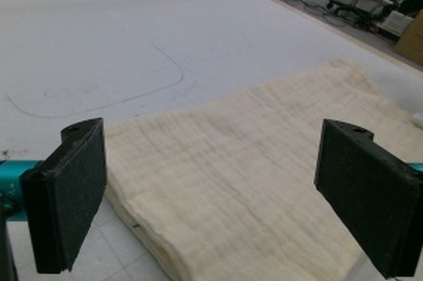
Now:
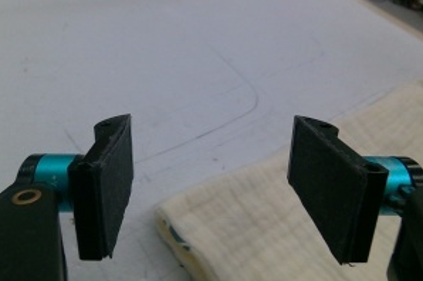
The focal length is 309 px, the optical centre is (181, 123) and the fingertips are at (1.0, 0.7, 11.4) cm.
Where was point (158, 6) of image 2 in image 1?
[103, 11]
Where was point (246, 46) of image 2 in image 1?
[180, 40]
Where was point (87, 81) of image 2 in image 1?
[29, 61]
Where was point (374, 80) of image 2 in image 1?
[292, 64]
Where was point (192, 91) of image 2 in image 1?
[123, 69]
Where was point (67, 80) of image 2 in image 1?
[12, 60]
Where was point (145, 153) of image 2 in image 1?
[74, 111]
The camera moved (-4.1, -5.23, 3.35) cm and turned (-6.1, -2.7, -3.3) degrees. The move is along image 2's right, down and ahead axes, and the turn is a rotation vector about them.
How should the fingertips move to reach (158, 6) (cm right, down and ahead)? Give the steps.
In image 1: (103, 11)
Lens distortion: small
With the camera's turn undone = (103, 11) rotated by (6.1, 2.7, 3.3) degrees = (123, -31)
Parallax in y = -31 - 6 = -37 px
Pixels from centre = -31 - 123 = -154 px
Depth = (focal length * move down - pixels from centre * move ahead) / parallax = (309 * (-5.23) - (-154) * 3.35) / (-37) = (-1616.07 - (-515.9)) / (-37) = -1100.17 / (-37) = 29.7 cm
Right of the camera = (x - centre x) * depth / focal length = (158 - 181) * 29.7 / 309 = -2.2 cm
Down from the camera = (y - centre y) * depth / focal length = (6 - 123) * 29.7 / 309 = -11.2 cm
Offset = (right, down, depth) - fingertips = (-2.2, -11.2, 29.7) - (1.0, 0.7, 11.4) = (-3.2, -11.9, 18.3) cm
Would closing now pinch that exact spot? no
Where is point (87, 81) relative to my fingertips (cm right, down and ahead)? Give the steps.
In image 1: (29, 61)
Lens distortion: small
With the camera's turn undone = (29, 61) rotated by (6.1, 2.7, 3.3) degrees = (47, 19)
Parallax in y = 19 - 81 = -62 px
Pixels from centre = 19 - 123 = -104 px
Depth = (focal length * move down - pixels from centre * move ahead) / parallax = (309 * (-5.23) - (-104) * 3.35) / (-62) = (-1616.07 - (-348.4)) / (-62) = -1267.67 / (-62) = 20.4 cm
Right of the camera = (x - centre x) * depth / focal length = (87 - 181) * 20.4 / 309 = -6.2 cm
Down from the camera = (y - centre y) * depth / focal length = (81 - 123) * 20.4 / 309 = -2.8 cm
Offset = (right, down, depth) - fingertips = (-6.2, -2.8, 20.4) - (1.0, 0.7, 11.4) = (-7.2, -3.5, 9.0) cm
Would closing now pinch that exact spot? no
